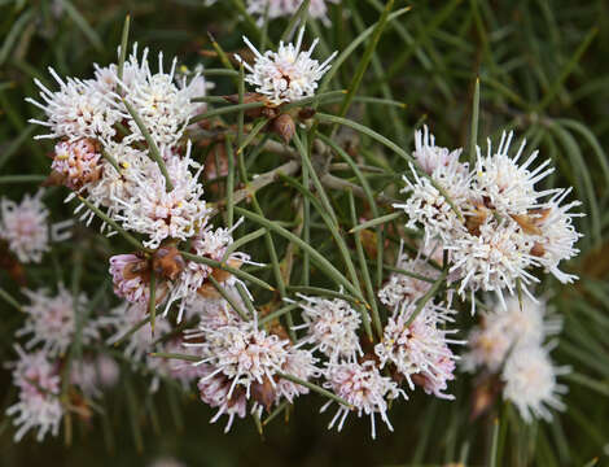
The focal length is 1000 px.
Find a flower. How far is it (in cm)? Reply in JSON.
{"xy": [166, 204], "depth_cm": 24.0}
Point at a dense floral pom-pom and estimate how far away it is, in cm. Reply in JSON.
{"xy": [285, 71], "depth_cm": 25.1}
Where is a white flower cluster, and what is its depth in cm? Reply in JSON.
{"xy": [136, 175], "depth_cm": 24.6}
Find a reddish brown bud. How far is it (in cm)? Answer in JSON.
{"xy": [169, 262], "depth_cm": 23.7}
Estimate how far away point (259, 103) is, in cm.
24.8
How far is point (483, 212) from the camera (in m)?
0.249
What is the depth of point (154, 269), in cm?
23.8
